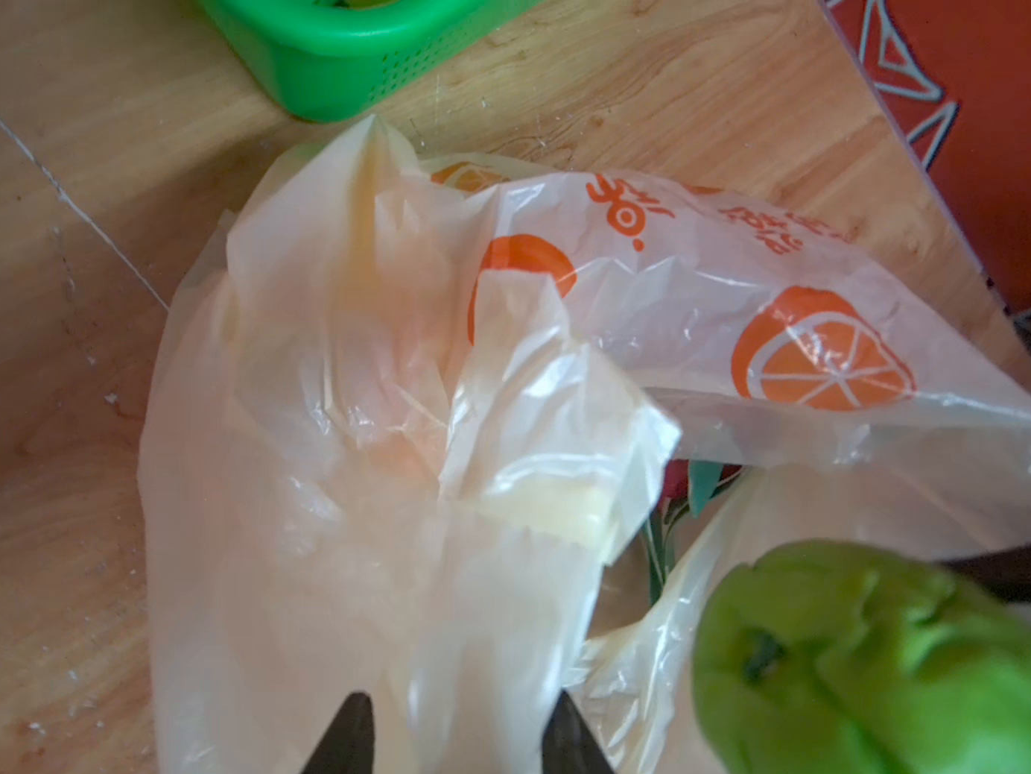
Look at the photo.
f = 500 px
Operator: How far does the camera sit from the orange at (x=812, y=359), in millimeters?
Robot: about 169 millimeters
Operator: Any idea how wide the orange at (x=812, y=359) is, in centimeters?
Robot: about 3.8 centimeters
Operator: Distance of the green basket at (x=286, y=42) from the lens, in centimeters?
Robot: about 18.4 centimeters
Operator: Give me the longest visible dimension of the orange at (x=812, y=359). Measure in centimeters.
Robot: about 5.6 centimeters
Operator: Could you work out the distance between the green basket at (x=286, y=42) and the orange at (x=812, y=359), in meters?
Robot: about 0.214 meters
